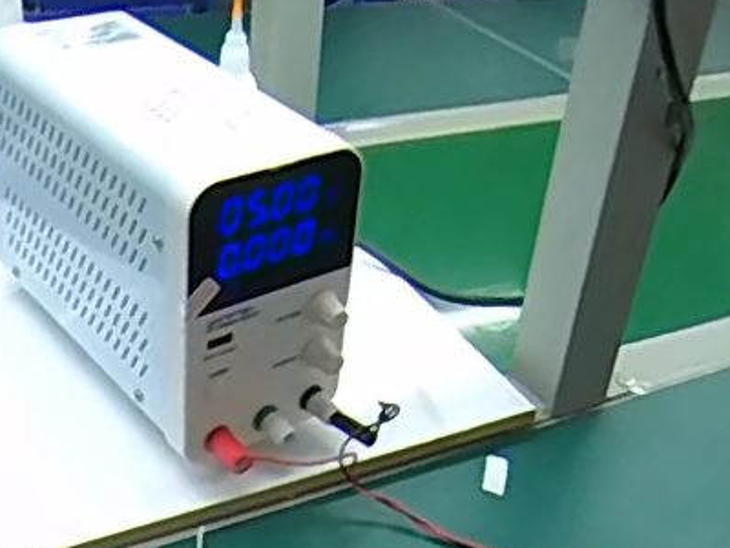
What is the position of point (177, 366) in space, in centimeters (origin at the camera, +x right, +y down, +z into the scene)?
(-7.9, 3.9, 43.1)

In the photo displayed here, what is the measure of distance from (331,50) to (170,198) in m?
1.318

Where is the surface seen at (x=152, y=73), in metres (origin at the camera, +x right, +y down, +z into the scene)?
(-0.099, -0.093, 0.474)

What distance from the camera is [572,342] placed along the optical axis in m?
0.537

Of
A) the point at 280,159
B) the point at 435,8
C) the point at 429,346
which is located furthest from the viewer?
the point at 435,8

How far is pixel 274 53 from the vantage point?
781 mm

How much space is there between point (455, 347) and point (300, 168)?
8.24 inches

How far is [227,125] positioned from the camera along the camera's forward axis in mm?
432

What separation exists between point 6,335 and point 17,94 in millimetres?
173

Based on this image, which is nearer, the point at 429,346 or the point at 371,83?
the point at 429,346

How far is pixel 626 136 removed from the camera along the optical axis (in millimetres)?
479

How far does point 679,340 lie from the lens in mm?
709

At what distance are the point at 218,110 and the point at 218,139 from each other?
0.028 metres

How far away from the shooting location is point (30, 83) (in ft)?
1.555

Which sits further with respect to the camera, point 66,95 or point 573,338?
point 573,338

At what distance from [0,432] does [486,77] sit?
836 millimetres

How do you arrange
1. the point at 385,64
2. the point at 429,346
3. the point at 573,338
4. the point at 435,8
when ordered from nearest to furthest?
the point at 573,338, the point at 429,346, the point at 435,8, the point at 385,64

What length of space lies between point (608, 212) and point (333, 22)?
4.021 feet

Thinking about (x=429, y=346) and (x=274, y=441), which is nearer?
(x=274, y=441)

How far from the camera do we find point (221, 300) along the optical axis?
1.388 ft

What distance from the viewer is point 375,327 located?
0.622 metres

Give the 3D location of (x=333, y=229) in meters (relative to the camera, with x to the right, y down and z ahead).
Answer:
(-0.014, -0.020, 0.448)

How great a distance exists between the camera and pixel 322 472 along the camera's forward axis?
1.551 ft
